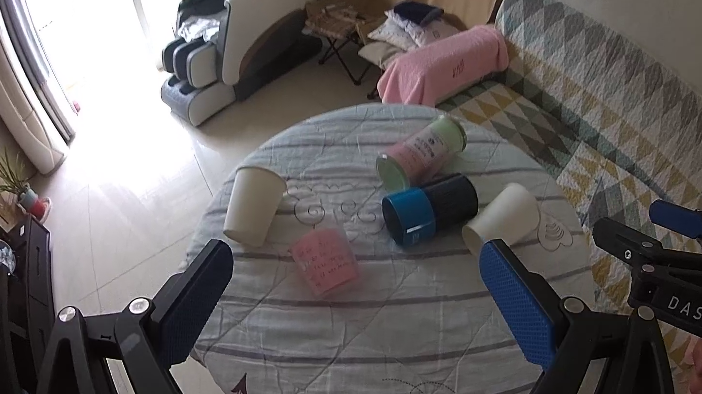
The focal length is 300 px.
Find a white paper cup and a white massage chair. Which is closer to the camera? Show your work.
White paper cup: at (254, 205), depth ≈ 34.4 cm
White massage chair: at (244, 31), depth ≈ 149.1 cm
Compare the depths: 34.4 < 149.1
Closer to the camera: white paper cup
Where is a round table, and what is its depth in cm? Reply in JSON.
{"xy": [361, 370], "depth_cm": 25.2}
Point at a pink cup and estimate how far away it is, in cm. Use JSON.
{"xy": [325, 268], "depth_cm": 28.8}
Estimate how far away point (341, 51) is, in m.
1.985
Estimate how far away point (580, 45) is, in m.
0.896
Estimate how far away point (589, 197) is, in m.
0.762
